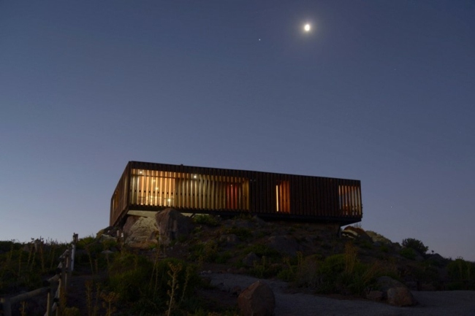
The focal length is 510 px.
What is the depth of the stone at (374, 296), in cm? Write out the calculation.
Edges: (366, 295), (383, 295)
Physical size ≈ 37.3 cm
Size in pixels = 383 − 366 = 17 px
Distance from the camera = focal length × physical size ÷ size in pixels = 510 × 37.3 ÷ 17 = 1119.0 cm
